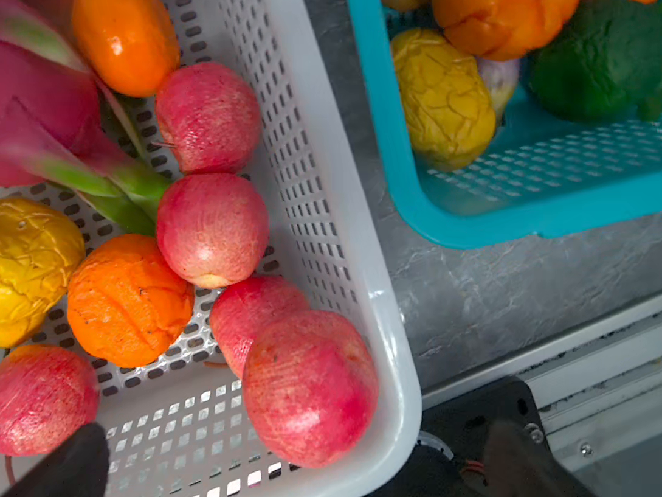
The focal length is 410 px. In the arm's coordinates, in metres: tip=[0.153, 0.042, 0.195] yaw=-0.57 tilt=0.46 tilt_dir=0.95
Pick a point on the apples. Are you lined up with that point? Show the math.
Apples: pixel (309, 385)
Going straight down, the gripper lands at: (287, 341)
Gap right in the image ≈ 0.009 m
Gap up in the image ≈ -0.013 m
Image right, in the arm's axes = (cos(yaw), sin(yaw)) = (cos(-0.57), sin(-0.57)) = (0.842, -0.540)
Image up, in the arm's axes = (-sin(yaw), cos(yaw)) = (0.540, 0.842)
Move = gap right * image right + gap up * image up = 0.009 * (0.842, -0.540) + (-0.013) * (0.540, 0.842) = (0.001, -0.016) m
New position = tip + move = (0.153, 0.042) + (0.001, -0.016) = (0.154, 0.026) m
Length of the move = sqrt(0.001^2 + (-0.016)^2) = 0.016 m
Lined up (within 0.02 m)? 0.016 < 0.02, so yes
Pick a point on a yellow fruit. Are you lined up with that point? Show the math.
Yellow fruit: pixel (6, 264)
Going straight down, the gripper lands at: (287, 341)
Gap right in the image ≈ -0.141 m
Gap up in the image ≈ 0.026 m
Image right, in the arm's axes = (cos(yaw), sin(yaw)) = (cos(-0.57), sin(-0.57)) = (0.842, -0.540)
Image up, in the arm's axes = (-sin(yaw), cos(yaw)) = (0.540, 0.842)
Move = gap right * image right + gap up * image up = -0.141 * (0.842, -0.540) + 0.026 * (0.540, 0.842) = (-0.105, 0.098) m
New position = tip + move = (0.153, 0.042) + (-0.105, 0.098) = (0.048, 0.140) m
Length of the move = sqrt((-0.105)^2 + 0.098^2) = 0.144 m
Lined up (within 0.02 m)? 0.144 >= 0.02, so no
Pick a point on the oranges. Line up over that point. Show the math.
Oranges: pixel (127, 300)
Going straight down, the gripper lands at: (287, 341)
Gap right in the image ≈ -0.083 m
Gap up in the image ≈ 0.006 m
Image right, in the arm's axes = (cos(yaw), sin(yaw)) = (cos(-0.57), sin(-0.57)) = (0.842, -0.540)
Image up, in the arm's axes = (-sin(yaw), cos(yaw)) = (0.540, 0.842)
Move = gap right * image right + gap up * image up = -0.083 * (0.842, -0.540) + 0.006 * (0.540, 0.842) = (-0.067, 0.050) m
New position = tip + move = (0.153, 0.042) + (-0.067, 0.050) = (0.086, 0.092) m
Length of the move = sqrt((-0.067)^2 + 0.050^2) = 0.084 m
Lined up before the move (within 0.02 m)? 0.084 >= 0.02, so no
